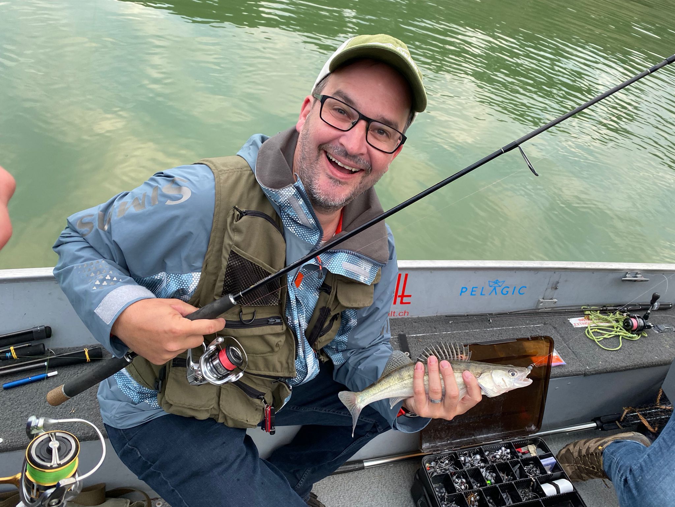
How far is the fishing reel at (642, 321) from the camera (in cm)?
121.6
